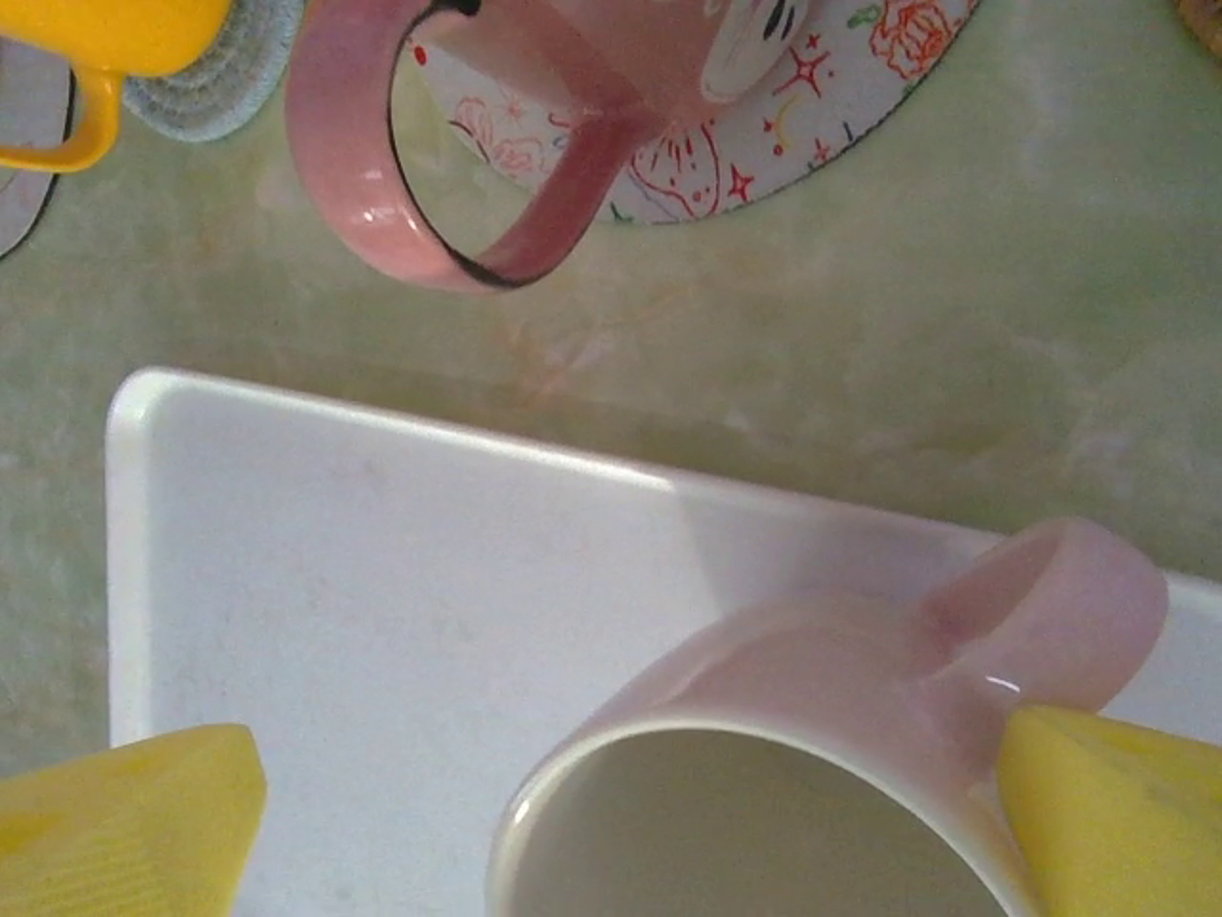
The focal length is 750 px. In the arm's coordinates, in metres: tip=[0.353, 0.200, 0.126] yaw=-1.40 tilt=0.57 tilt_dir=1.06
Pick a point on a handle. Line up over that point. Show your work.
Handle: at (350, 39)
Going straight down, the gripper lands at: (667, 714)
Gap right in the picture ≈ -0.036 m
Gap up in the picture ≈ 0.091 m
Picture right, in the arm's axes = (cos(yaw), sin(yaw)) = (cos(-1.40), sin(-1.40)) = (0.170, -0.985)
Picture up, in the arm's axes = (-sin(yaw), cos(yaw)) = (0.985, 0.170)
Move = gap right * picture right + gap up * picture up = -0.036 * (0.170, -0.985) + 0.091 * (0.985, 0.170) = (0.084, 0.051) m
Goal = tip + move = (0.353, 0.200) + (0.084, 0.051) = (0.437, 0.251) m
Distance to move = sqrt(0.084^2 + 0.051^2) = 0.098 m
Lined up already (within 0.02 m)? 0.098 >= 0.02, so no
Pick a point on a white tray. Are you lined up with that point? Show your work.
White tray: at (409, 597)
Going straight down, the gripper lands at: (667, 714)
Gap right in the picture ≈ -0.133 m
Gap up in the picture ≈ -0.022 m (measured parallel to the ground, though from here the point appears above the landing spot)
Picture right, in the arm's axes = (cos(yaw), sin(yaw)) = (cos(-1.40), sin(-1.40)) = (0.170, -0.985)
Picture up, in the arm's axes = (-sin(yaw), cos(yaw)) = (0.985, 0.170)
Move = gap right * picture right + gap up * picture up = -0.133 * (0.170, -0.985) + (-0.022) * (0.985, 0.170) = (-0.044, 0.127) m
Goal = tip + move = (0.353, 0.200) + (-0.044, 0.127) = (0.309, 0.327) m
Distance to move = sqrt((-0.044)^2 + 0.127^2) = 0.134 m
Lined up (within 0.02 m)? 0.134 >= 0.02, so no
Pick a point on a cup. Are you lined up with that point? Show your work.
Cup: at (634, 71)
Going straight down, the gripper lands at: (667, 714)
Gap right in the picture ≈ -0.023 m
Gap up in the picture ≈ 0.106 m
Picture right, in the arm's axes = (cos(yaw), sin(yaw)) = (cos(-1.40), sin(-1.40)) = (0.170, -0.985)
Picture up, in the arm's axes = (-sin(yaw), cos(yaw)) = (0.985, 0.170)
Move = gap right * picture right + gap up * picture up = -0.023 * (0.170, -0.985) + 0.106 * (0.985, 0.170) = (0.100, 0.041) m
Goal = tip + move = (0.353, 0.200) + (0.100, 0.041) = (0.453, 0.241) m
Distance to move = sqrt(0.100^2 + 0.041^2) = 0.108 m
Lined up (within 0.02 m)? 0.108 >= 0.02, so no
